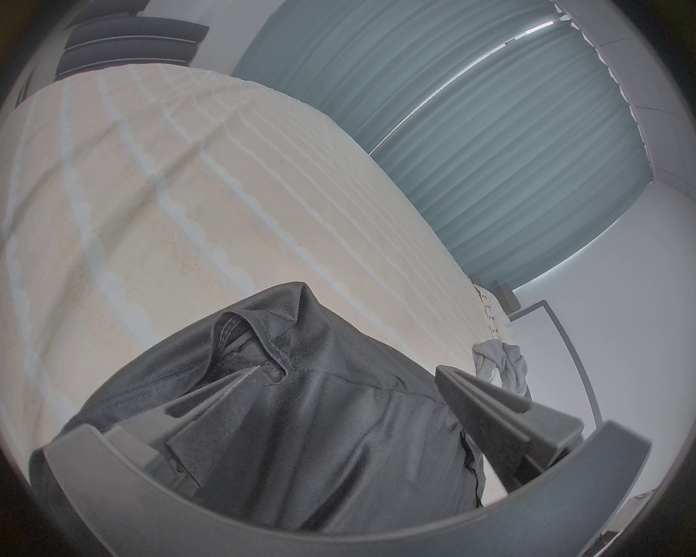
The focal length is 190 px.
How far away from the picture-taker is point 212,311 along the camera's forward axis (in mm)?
111

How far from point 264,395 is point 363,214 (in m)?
0.355

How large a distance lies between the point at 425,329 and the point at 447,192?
4.208 ft

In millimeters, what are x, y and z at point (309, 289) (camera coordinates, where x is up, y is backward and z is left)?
(-9, -151, 31)

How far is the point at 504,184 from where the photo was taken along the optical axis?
39.62 inches

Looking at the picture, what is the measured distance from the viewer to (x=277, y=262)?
17.2cm

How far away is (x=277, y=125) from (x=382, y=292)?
43.1 cm

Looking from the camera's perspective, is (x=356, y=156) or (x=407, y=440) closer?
(x=407, y=440)

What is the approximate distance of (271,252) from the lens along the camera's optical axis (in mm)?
172

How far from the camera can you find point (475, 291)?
1.127m

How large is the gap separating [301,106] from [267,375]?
0.988 m

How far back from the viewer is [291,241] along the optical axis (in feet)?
0.648

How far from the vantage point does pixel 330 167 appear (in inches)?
15.69

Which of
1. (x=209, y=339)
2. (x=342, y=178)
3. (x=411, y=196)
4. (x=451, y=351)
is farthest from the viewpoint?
(x=411, y=196)

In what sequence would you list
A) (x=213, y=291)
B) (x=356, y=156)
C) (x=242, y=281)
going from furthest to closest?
(x=356, y=156), (x=242, y=281), (x=213, y=291)

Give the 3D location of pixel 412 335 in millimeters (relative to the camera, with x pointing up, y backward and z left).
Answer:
(-86, -268, -98)

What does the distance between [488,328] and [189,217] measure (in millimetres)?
1210

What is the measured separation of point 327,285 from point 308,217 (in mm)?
101

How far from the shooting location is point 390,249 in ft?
1.234

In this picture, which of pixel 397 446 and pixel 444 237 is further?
pixel 444 237

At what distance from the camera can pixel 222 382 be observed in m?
0.067

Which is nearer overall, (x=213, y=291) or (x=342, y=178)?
(x=213, y=291)

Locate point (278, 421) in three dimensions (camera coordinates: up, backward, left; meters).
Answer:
(-0.091, -0.098, 0.044)
